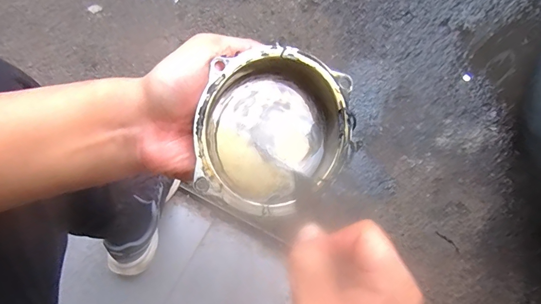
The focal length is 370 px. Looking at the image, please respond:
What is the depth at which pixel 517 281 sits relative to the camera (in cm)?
77.2

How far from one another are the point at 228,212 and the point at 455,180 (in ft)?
1.668

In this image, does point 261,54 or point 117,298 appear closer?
point 261,54

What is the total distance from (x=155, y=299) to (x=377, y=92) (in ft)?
2.182

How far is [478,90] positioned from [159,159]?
2.935 ft

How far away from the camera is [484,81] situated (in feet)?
2.991

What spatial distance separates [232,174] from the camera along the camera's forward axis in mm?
258

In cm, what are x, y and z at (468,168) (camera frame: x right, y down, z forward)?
(44.9, 3.7, 83.6)

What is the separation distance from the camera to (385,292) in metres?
0.195

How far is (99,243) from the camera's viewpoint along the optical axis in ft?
2.446

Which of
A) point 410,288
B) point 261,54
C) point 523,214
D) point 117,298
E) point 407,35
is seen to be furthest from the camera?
point 407,35

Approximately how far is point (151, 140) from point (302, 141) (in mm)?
105

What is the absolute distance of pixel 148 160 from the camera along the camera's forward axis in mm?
234

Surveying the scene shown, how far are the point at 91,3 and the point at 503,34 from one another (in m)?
1.054

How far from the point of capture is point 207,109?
232mm

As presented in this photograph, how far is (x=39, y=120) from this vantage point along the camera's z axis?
21.9 cm

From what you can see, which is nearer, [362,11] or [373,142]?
[373,142]

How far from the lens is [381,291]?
19.5cm

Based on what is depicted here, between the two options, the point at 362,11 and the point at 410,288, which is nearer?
the point at 410,288

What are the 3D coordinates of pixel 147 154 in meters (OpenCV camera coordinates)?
(-0.077, 0.002, 0.233)

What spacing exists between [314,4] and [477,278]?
740mm

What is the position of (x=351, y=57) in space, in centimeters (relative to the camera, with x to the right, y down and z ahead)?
(19.9, -23.4, 90.8)

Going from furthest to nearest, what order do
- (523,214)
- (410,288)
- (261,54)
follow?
1. (523,214)
2. (261,54)
3. (410,288)
